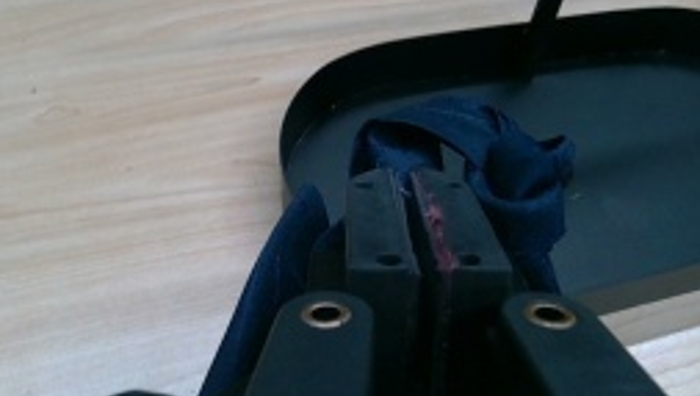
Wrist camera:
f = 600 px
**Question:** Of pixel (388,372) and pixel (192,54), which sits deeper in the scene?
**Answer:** Pixel (192,54)

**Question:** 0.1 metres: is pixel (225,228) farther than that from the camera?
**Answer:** Yes

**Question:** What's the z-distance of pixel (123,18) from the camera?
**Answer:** Around 0.348 metres

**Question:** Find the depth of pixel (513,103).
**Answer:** Around 0.318 metres

